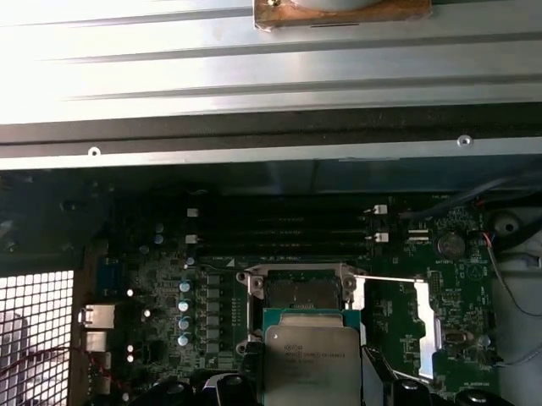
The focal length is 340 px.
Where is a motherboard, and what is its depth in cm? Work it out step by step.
Pixel: (196, 270)
Opposite edges: (96, 296), (490, 296)
Size in pixels = 490 − 96 = 394 px
Actual size ≈ 30.1 cm
Distance = focal length × actual size / size in pixels = 340 × 30.1 / 394 = 26.0 cm
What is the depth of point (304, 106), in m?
0.302
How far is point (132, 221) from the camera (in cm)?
27.8
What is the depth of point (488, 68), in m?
0.291
